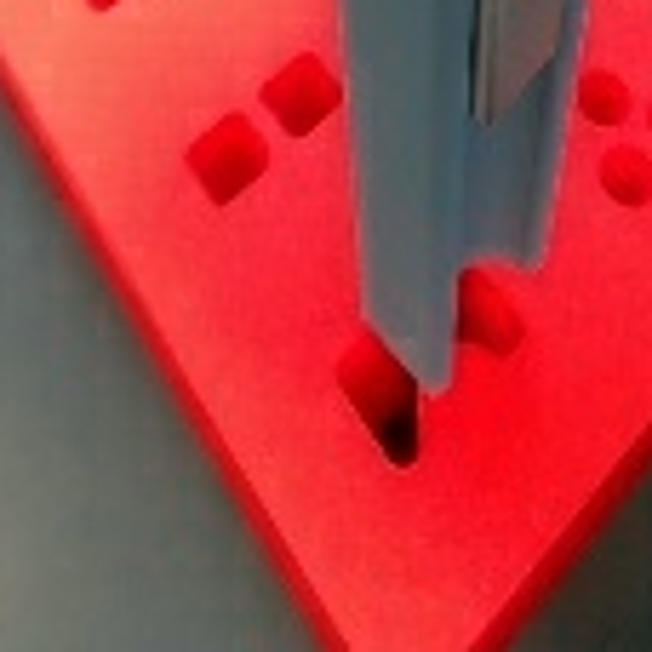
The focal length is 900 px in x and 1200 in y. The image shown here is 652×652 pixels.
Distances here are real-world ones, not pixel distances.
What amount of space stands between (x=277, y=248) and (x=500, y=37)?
104 mm

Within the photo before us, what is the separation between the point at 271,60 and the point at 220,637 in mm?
117

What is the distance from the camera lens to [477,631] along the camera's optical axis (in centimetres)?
18.8

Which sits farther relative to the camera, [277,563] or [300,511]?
[277,563]

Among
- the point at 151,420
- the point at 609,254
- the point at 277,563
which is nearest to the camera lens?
the point at 609,254

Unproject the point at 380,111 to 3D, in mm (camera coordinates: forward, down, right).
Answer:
(148, -27, 9)

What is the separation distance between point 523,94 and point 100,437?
0.514ft

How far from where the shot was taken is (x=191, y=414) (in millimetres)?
253

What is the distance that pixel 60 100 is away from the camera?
0.25 m

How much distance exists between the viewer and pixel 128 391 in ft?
0.89

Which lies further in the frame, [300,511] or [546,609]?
[546,609]

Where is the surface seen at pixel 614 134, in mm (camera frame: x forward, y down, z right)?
(231, -38, 77)

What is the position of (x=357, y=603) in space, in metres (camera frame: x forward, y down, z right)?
(0.193, 0.043, 0.007)

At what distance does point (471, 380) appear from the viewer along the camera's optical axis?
209mm

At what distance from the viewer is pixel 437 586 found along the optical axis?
192 millimetres

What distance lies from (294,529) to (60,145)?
0.10 metres

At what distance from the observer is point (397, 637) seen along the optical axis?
0.19m

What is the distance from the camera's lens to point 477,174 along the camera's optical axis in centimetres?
17.1

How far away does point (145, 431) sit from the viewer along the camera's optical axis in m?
0.27

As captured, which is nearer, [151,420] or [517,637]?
[517,637]

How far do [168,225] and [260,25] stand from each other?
2.16 inches

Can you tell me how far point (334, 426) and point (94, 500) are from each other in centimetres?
8.6

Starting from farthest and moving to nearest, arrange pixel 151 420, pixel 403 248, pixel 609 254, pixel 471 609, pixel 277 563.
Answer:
pixel 151 420 > pixel 277 563 > pixel 609 254 > pixel 471 609 > pixel 403 248
